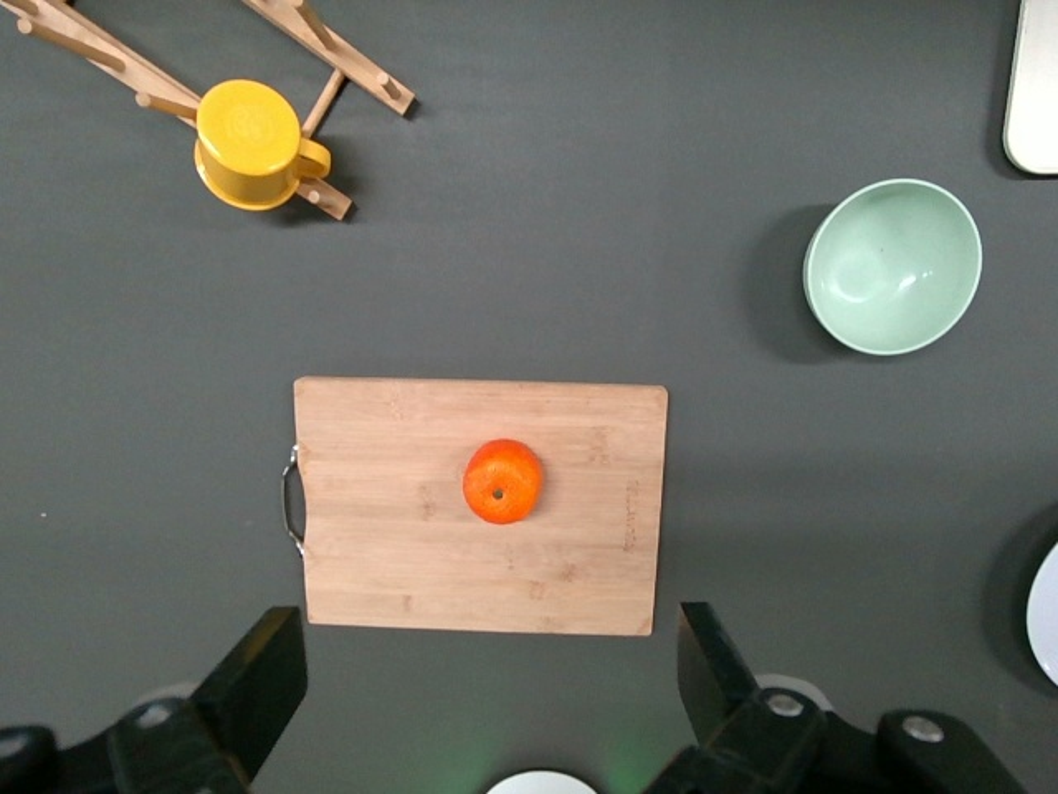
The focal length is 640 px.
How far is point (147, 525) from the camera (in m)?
0.61
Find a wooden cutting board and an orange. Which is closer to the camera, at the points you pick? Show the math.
Wooden cutting board: at (382, 548), depth ≈ 59.7 cm
Orange: at (505, 480), depth ≈ 52.0 cm
Depths: 52.0 < 59.7
Closer: orange
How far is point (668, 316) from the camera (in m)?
0.56
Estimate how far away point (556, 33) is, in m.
0.52
